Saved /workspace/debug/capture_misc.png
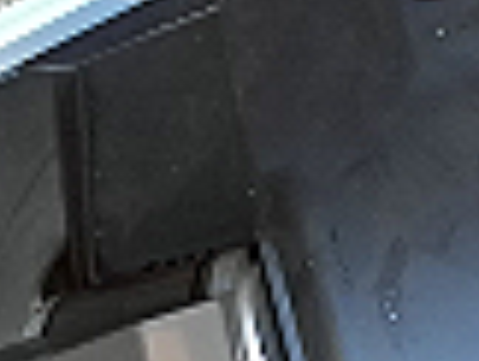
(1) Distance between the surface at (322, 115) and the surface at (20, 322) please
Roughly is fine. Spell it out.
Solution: Thirty-four centimetres
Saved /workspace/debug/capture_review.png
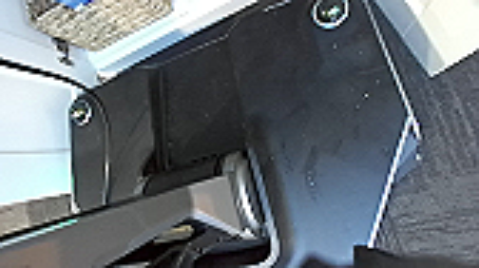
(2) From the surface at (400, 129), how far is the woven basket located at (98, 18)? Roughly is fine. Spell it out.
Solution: Seventy-two centimetres
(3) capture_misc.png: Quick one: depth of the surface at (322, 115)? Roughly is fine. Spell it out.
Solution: Forty-three centimetres
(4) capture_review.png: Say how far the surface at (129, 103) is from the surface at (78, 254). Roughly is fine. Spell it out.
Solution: Forty-three centimetres
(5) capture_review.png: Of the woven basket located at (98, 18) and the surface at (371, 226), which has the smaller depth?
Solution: The surface at (371, 226)
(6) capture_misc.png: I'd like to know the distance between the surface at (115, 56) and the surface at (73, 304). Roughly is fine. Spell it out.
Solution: Twenty-nine centimetres
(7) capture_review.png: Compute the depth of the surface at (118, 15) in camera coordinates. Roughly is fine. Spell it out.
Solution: Sixty-five centimetres
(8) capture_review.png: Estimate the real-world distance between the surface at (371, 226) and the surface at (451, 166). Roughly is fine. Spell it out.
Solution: Thirty-six centimetres
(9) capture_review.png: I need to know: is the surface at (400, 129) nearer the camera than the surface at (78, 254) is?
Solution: Nope
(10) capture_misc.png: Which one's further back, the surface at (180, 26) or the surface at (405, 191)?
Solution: The surface at (180, 26)
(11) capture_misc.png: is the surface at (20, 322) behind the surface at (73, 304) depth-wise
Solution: Yep
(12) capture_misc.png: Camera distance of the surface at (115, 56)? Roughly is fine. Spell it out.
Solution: Fifty-six centimetres
